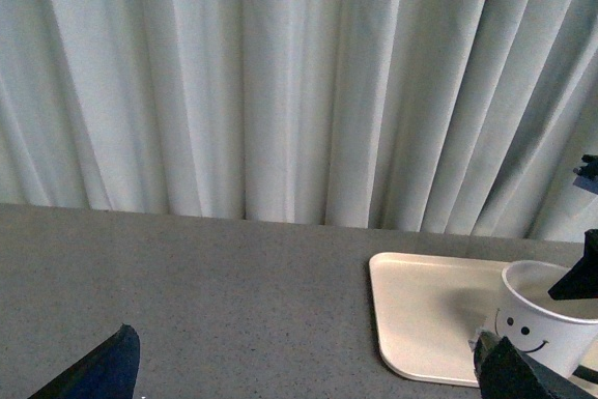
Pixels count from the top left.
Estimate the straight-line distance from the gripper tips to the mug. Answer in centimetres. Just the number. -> 34.5
